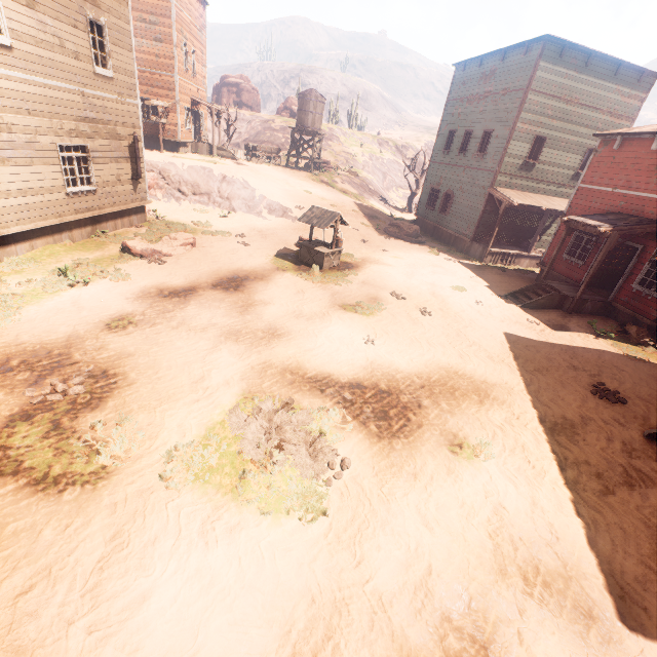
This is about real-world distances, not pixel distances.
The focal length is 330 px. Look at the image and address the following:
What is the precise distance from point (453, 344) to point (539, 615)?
22.2 feet

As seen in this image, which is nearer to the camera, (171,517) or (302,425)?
(171,517)

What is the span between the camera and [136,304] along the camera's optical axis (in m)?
9.16

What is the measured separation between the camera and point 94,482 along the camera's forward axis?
15.2 ft

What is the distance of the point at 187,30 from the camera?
24312 millimetres

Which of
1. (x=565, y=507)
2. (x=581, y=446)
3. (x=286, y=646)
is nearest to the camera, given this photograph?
(x=286, y=646)

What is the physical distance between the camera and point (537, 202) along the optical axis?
740 inches

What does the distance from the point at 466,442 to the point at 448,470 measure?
2.98 feet

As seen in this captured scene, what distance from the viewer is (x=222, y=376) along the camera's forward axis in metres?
7.03

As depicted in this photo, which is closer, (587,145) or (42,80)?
(42,80)

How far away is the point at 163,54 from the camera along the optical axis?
22781 millimetres

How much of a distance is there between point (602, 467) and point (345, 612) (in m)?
5.81

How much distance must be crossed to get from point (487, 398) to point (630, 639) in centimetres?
437

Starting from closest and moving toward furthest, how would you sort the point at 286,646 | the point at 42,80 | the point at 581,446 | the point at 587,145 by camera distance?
the point at 286,646, the point at 581,446, the point at 42,80, the point at 587,145

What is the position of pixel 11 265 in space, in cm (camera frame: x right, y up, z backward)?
(-948, 189, -984)

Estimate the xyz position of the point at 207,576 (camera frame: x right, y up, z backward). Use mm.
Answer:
(-1427, -2933, -3887)

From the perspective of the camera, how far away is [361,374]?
25.7 feet

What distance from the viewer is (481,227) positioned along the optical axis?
20719 mm

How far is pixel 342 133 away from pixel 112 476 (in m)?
52.3

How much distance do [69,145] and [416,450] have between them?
1457 cm

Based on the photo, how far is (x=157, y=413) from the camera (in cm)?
591

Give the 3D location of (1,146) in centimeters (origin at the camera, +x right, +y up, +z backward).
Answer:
(-918, 512, -923)

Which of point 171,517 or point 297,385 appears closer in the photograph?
point 171,517
